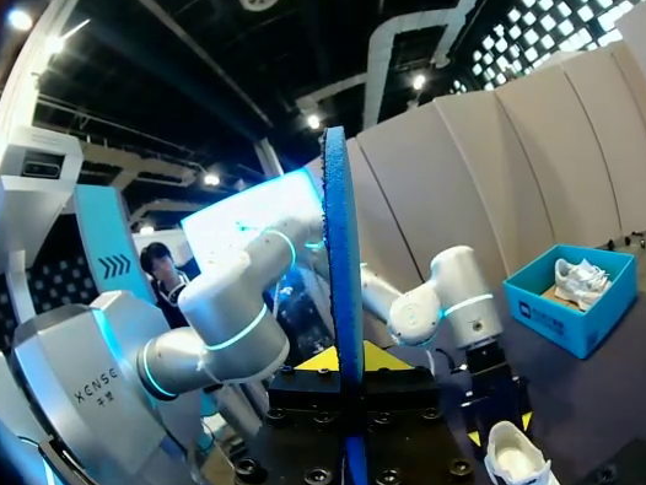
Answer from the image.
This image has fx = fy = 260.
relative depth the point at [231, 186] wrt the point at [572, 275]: 15.2 ft
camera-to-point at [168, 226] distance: 15.9 ft
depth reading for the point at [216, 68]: 10.2 ft
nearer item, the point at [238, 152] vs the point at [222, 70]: the point at [222, 70]
